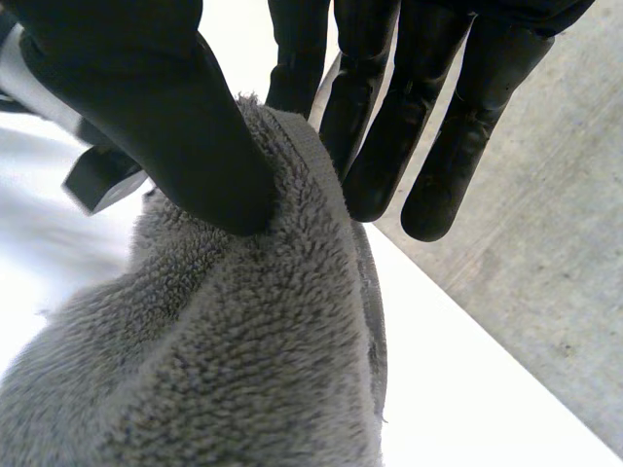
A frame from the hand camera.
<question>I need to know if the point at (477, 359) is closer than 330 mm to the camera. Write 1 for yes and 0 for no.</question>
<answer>0</answer>
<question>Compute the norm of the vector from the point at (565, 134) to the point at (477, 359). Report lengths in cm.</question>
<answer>40.9 cm</answer>
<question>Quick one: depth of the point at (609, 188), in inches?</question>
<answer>23.8 in</answer>
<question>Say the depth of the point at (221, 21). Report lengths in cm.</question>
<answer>74.9 cm</answer>
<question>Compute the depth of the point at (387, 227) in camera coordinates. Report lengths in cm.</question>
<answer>86.0 cm</answer>
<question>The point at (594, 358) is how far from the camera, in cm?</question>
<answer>60.8 cm</answer>
